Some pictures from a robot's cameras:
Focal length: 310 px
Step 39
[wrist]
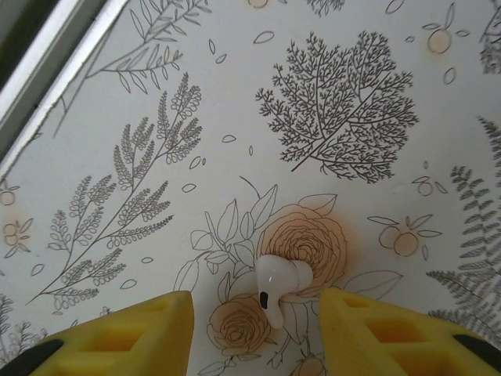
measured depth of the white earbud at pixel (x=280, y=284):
4 inches
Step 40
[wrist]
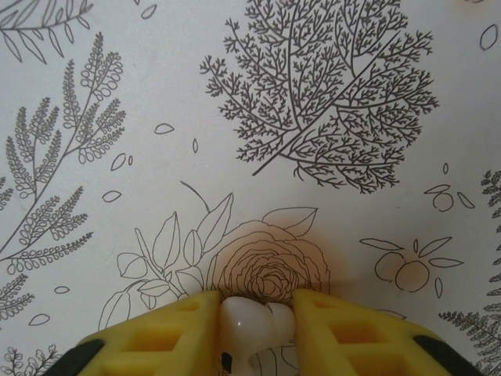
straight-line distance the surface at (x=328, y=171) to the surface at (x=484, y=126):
2 inches
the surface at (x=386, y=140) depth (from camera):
3 inches
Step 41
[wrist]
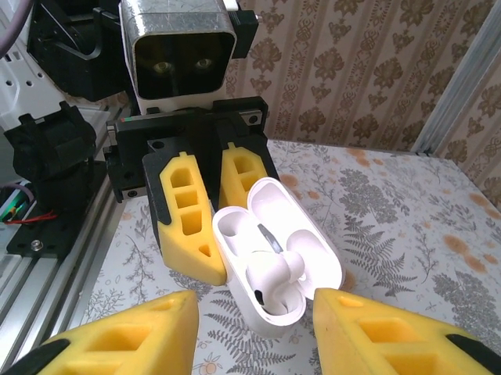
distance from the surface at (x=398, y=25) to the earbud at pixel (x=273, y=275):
27 inches
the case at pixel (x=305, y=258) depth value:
5 inches
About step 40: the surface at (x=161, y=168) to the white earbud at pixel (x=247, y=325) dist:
2 inches
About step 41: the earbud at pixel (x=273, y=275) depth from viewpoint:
4 inches
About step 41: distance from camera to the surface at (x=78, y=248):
16 inches
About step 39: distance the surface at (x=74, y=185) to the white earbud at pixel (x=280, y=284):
3 inches
